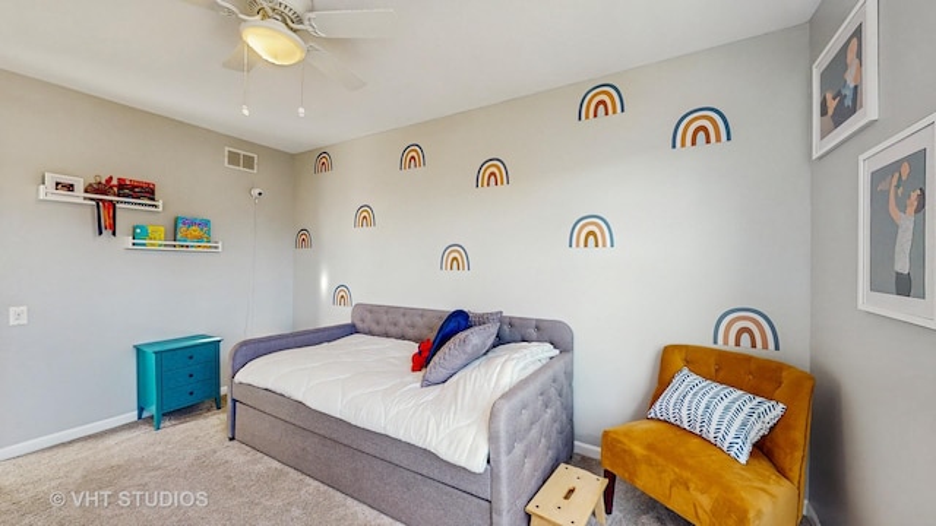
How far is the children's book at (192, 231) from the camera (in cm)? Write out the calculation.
Edge pixels: (174, 229), (211, 229)
True span ≈ 33.3 cm
Span in pixels = 211 − 174 = 37 px
Focal length ≈ 360 px
Distance from the camera = focal length × true span ÷ span in pixels = 360 × 33.3 ÷ 37 = 324.0 cm
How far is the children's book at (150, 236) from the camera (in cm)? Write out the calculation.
Edge pixels: (132, 236), (165, 236)
True span ≈ 27.3 cm
Span in pixels = 165 − 132 = 33 px
Distance from the camera = focal length × true span ÷ span in pixels = 360 × 27.3 ÷ 33 = 297.8 cm
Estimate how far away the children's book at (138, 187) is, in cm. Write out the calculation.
Edge pixels: (116, 186), (156, 191)
True span ≈ 32.1 cm
Span in pixels = √((156 − 116)² + (191 − 186)²) = 40 px
Distance from the camera = focal length × true span ÷ span in pixels = 360 × 32.1 ÷ 40 = 288.9 cm
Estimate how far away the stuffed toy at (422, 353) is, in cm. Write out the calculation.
Edge pixels: (425, 339), (415, 372)
True span ≈ 22.9 cm
Span in pixels = √((425 − 415)² + (372 − 339)²) = 34 px
Distance from the camera = focal length × true span ÷ span in pixels = 360 × 22.9 ÷ 34 = 242.5 cm
